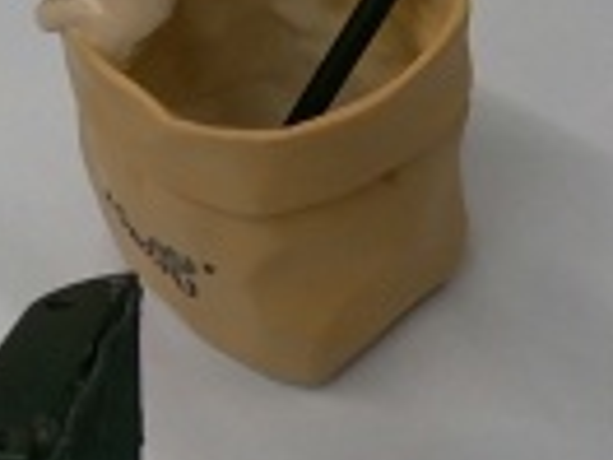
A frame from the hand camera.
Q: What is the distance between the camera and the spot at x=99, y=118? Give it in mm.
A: 186
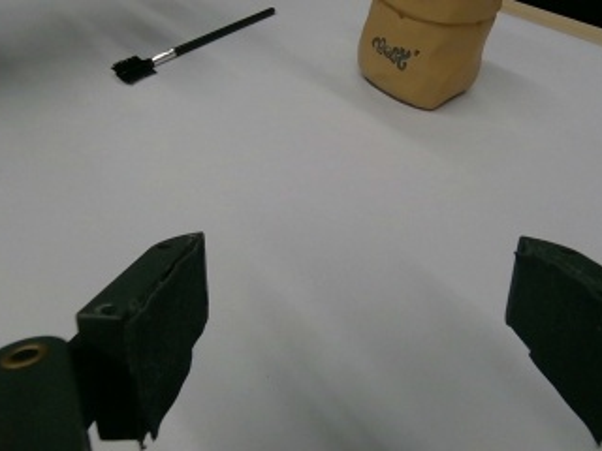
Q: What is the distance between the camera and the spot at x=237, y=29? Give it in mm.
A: 361
